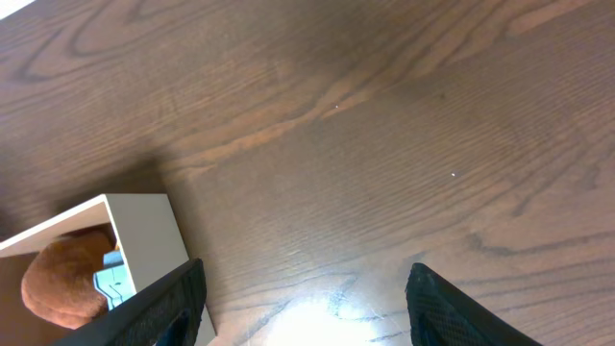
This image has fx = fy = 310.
Please give distance of the surface at [189, 74] from the surface at [110, 189]. Approx. 0.187 meters.
How far away does the surface at [125, 318] sit from the point where this was shot? Approx. 0.059 meters.
The surface at [306, 329] or the surface at [189, 74]: which one is nearer the camera? The surface at [306, 329].
